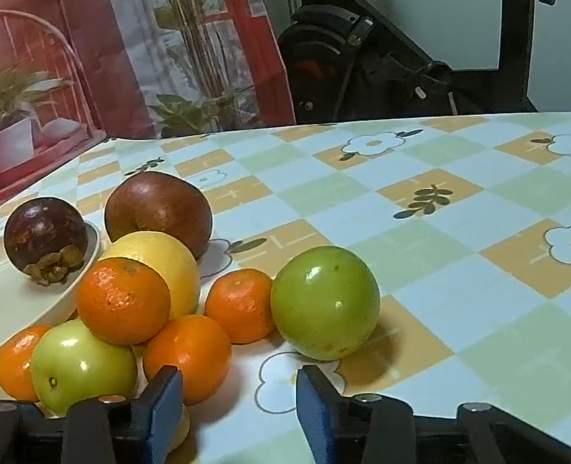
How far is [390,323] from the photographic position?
22.0cm

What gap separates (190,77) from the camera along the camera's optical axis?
3.660 ft

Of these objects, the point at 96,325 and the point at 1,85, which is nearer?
the point at 96,325

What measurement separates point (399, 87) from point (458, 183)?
0.918 meters

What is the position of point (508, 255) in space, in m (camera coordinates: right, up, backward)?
(0.116, -0.011, -0.240)

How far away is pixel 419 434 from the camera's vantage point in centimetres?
8.9

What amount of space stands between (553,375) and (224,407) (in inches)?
5.31

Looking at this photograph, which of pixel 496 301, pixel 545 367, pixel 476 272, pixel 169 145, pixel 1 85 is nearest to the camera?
pixel 545 367

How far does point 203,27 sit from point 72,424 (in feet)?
3.793

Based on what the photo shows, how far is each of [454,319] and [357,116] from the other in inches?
43.77

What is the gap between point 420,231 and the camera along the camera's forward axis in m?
0.282

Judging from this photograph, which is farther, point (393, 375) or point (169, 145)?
point (169, 145)

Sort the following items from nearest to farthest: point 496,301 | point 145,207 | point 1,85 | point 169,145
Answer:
point 496,301 < point 145,207 < point 169,145 < point 1,85

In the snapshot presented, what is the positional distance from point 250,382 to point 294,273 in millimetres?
52

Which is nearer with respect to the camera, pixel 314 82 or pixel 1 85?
pixel 1 85

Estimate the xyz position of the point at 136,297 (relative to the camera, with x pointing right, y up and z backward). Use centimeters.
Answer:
(-5.7, -2.5, -18.2)

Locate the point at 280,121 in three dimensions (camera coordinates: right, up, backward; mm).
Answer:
(-11, 288, -1279)

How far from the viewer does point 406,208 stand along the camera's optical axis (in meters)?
0.311

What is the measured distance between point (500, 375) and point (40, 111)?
0.999 metres

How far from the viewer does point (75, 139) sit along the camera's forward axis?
986mm

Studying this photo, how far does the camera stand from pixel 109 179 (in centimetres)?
52.8

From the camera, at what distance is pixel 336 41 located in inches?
46.23

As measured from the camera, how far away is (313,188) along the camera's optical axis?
14.66 inches
